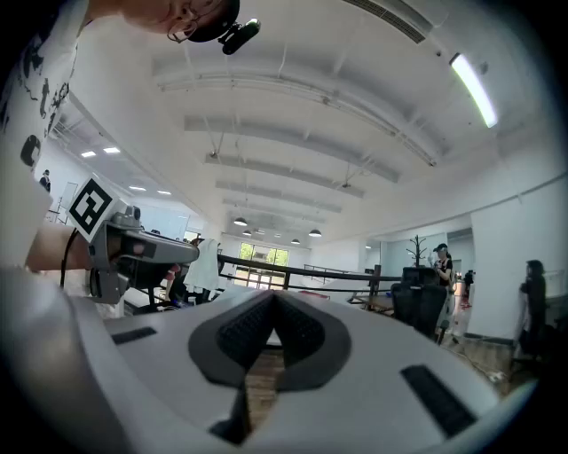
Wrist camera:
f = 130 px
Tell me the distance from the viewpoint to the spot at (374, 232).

412 centimeters

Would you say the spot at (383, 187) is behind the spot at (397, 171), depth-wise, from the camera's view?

yes

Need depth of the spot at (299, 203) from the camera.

586 centimeters

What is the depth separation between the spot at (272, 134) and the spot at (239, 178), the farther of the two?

227 centimeters

